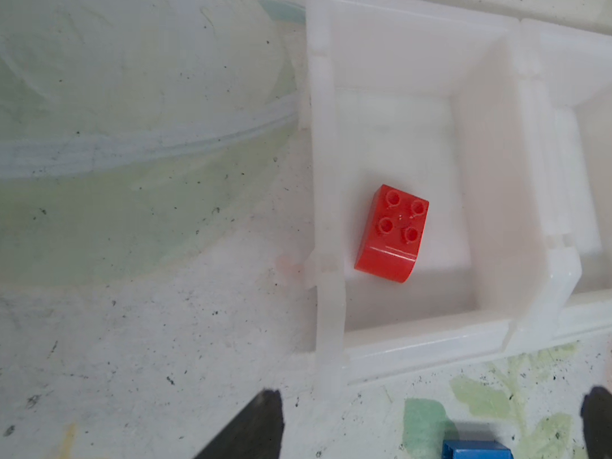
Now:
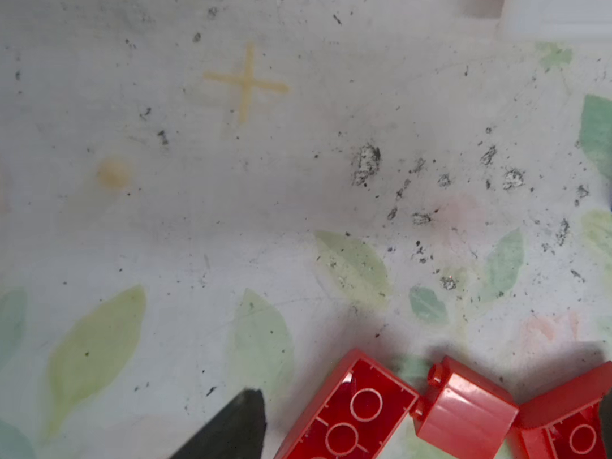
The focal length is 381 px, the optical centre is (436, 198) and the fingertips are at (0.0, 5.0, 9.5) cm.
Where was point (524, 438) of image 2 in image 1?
out of view
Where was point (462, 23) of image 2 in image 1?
[292, 360]
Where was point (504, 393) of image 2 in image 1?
out of view
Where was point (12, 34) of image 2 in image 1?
out of view
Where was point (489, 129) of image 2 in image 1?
[319, 452]
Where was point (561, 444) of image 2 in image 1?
out of view
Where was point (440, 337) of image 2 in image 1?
out of view
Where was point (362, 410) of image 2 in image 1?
out of view
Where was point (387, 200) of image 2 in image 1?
out of view
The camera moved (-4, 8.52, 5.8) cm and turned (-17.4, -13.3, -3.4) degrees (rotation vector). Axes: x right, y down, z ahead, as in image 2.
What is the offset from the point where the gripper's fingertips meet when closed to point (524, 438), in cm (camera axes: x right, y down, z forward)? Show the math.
Match in image 1: out of view, so can't triangulate
Depth by eye ≈ 16.9 cm
Right of the camera ≈ 3.9 cm
Down from the camera ≈ 10.0 cm
From the fingertips = (right, down, depth) − fingertips = (3.9, 10.0, 16.9) − (0.0, 5.0, 9.5) = (3.9, 5.0, 7.4) cm
Between the fingers? no
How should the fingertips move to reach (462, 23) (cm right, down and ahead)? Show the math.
Match in image 1: (292, 360)
Lens distortion: small, but non-square pixels can throw off triangulation
Depth by eye ≈ 17.3 cm
Right of the camera ≈ 1.2 cm
Down from the camera ≈ -7.4 cm
From the fingertips = (right, down, depth) − fingertips = (1.2, -7.4, 17.3) − (0.0, 5.0, 9.5) = (1.2, -12.4, 7.8) cm
Between the fingers? no
